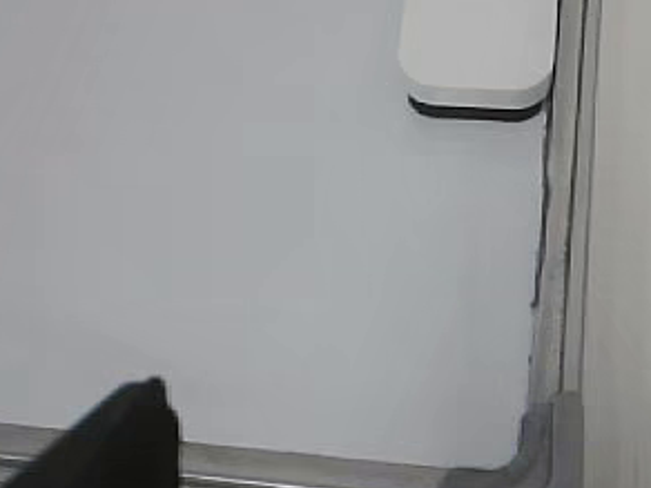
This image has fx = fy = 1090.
**Question:** What's the distance from my viewpoint to the surface at (x=449, y=217)? (Unit: centimetres)
**Answer:** 40.4 centimetres

**Question:** From the camera's point of view, is the surface at (x=415, y=23) more than 20 centimetres away? Yes or no?
**Answer:** yes

**Question:** How far back from the lens is the surface at (x=471, y=1)? (Unit: centimetres)
**Answer:** 45.5 centimetres

